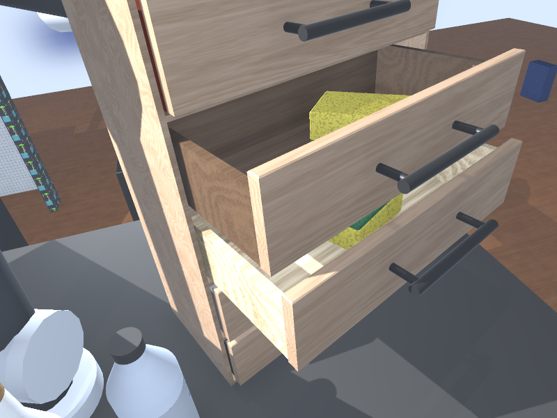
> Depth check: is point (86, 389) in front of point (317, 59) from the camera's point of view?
no
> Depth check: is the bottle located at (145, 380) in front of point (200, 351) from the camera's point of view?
yes
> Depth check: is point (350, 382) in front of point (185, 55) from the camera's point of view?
no
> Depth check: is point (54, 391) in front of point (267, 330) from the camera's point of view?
no
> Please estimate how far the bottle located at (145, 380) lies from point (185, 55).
about 0.280 meters
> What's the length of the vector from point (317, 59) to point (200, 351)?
about 0.418 meters
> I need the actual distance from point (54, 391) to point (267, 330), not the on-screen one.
about 0.279 meters
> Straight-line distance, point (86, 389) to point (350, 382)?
about 0.329 meters
